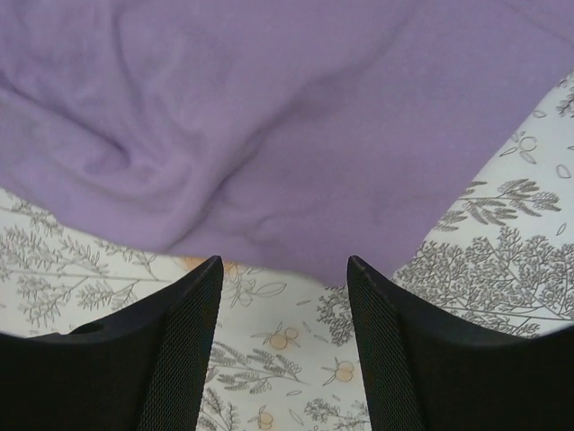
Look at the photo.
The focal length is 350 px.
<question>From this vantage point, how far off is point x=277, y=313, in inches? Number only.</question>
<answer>9.0</answer>
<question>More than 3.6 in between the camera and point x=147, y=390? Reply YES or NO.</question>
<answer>NO.</answer>
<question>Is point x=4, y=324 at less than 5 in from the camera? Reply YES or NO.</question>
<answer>NO.</answer>
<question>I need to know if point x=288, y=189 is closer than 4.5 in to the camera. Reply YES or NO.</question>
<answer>NO.</answer>
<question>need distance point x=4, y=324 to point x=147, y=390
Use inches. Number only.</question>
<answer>10.8</answer>
